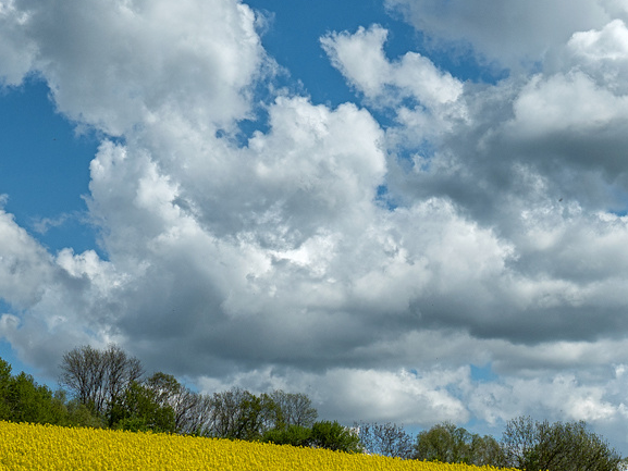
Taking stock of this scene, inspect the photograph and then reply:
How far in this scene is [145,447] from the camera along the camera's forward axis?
3542cm

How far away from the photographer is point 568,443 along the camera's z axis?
6821 cm

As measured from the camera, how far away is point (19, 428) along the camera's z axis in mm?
39205

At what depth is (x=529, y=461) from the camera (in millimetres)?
67903

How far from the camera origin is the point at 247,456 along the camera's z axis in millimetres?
35803

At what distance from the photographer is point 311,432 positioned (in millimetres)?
68394

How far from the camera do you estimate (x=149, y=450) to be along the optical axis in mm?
34444

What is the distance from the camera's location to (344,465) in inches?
1378

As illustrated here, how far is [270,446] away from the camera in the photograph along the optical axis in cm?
4174
